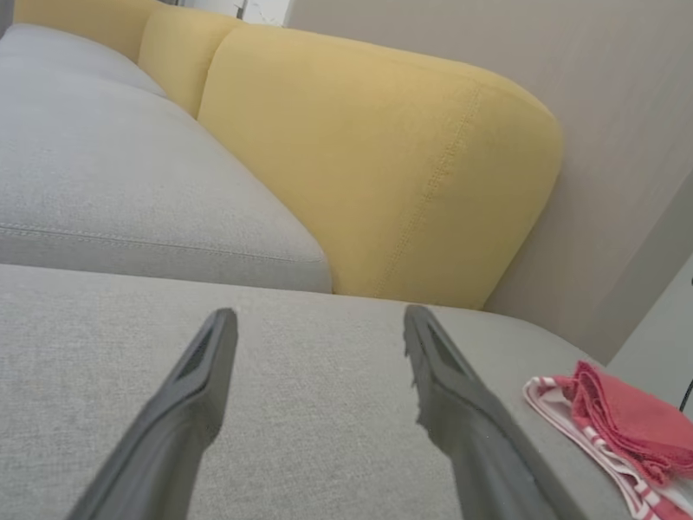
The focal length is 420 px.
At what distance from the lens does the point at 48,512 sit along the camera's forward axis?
14.5 cm

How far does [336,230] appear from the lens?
742 mm

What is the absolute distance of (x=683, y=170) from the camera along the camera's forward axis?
0.65m

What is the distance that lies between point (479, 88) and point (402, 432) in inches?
20.34

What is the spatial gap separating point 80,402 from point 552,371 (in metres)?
0.46

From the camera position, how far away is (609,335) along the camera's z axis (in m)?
0.82

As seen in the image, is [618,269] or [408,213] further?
[618,269]

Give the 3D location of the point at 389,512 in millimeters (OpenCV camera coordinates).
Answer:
(22, 128, 208)

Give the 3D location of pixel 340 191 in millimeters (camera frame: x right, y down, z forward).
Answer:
(-11, -117, 744)

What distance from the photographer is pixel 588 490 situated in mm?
294

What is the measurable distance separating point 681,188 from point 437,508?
2.173 ft

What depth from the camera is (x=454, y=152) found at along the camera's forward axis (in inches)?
24.14

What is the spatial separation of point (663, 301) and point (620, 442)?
65.3 cm

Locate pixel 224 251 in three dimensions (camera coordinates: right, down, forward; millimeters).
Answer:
(-157, -11, 541)

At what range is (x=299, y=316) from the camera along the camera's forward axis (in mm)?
368

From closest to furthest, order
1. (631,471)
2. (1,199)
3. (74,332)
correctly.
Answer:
(74,332) < (631,471) < (1,199)

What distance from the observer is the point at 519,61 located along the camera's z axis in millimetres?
880

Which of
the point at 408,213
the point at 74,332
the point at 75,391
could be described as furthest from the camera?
the point at 408,213

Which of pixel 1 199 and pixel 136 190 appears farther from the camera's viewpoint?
pixel 136 190

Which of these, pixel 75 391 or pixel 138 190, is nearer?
pixel 75 391

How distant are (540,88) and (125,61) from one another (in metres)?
1.84

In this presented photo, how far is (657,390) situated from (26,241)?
1.05 m

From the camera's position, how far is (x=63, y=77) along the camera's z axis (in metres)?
0.97
